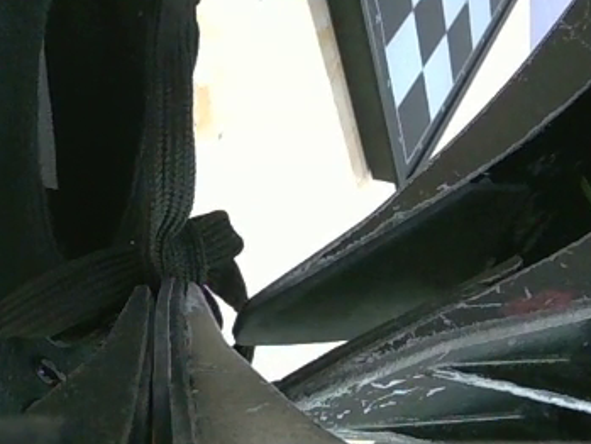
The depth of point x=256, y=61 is 0.304 meters.
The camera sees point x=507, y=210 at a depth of 0.182 meters.
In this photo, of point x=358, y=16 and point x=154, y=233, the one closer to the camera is point x=154, y=233.
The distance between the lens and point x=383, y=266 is 0.179 meters.
